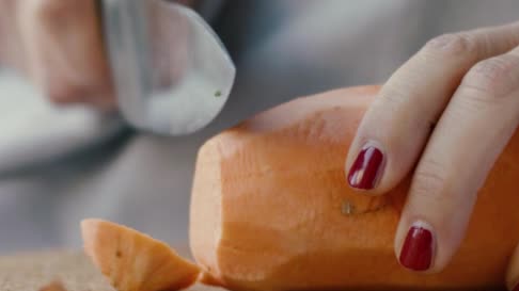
* **depth to the potato peel located at column 136, row 260 (cm):** 35.3
* **depth at point column 238, row 162 (cm):** 35.8
* **sensor-to-point column 431, row 193 distance (cm):** 33.5
* **real distance the potato peel located at column 136, row 260 to point column 431, row 193 (cm):** 8.2
